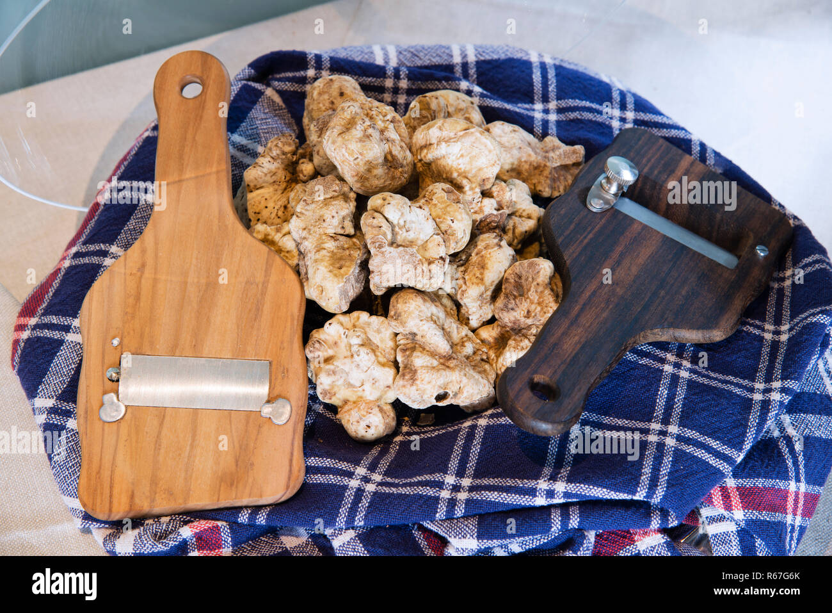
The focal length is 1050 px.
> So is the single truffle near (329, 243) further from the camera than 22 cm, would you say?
Yep.
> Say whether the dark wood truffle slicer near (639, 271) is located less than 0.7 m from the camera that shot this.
Yep.
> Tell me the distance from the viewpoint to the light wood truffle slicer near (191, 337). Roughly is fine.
45 cm.
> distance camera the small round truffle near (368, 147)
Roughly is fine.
45 cm.
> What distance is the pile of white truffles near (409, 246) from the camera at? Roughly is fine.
45 cm.
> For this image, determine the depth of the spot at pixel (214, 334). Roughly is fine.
45 cm.
